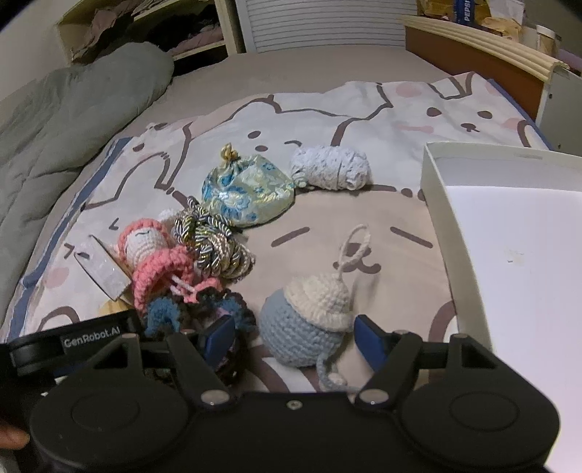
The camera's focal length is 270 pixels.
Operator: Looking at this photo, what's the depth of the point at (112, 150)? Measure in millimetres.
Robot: 483 millimeters.
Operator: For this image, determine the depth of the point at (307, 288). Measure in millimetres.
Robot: 144 millimeters.
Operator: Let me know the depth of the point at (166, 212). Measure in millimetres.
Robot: 267 millimeters.
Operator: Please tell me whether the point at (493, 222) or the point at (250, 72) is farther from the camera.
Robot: The point at (250, 72).
